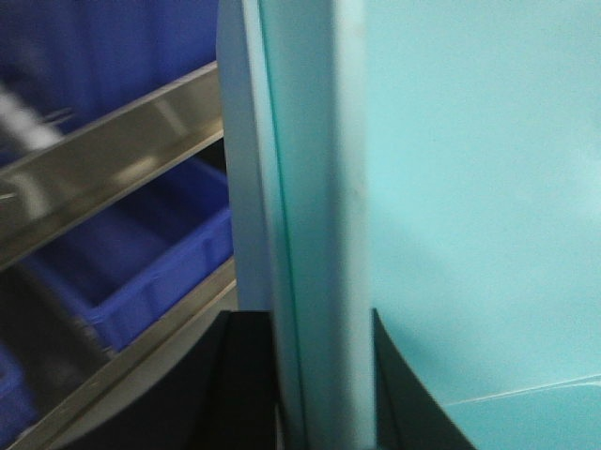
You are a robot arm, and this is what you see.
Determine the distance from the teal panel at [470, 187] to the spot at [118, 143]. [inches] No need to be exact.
Around 14 inches
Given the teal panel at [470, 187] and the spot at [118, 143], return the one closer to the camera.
The teal panel at [470, 187]
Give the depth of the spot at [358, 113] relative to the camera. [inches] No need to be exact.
Around 3 inches
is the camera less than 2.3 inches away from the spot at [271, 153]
No
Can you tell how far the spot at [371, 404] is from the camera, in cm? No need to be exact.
Around 7 centimeters
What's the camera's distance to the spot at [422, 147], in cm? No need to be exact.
Around 17 centimeters
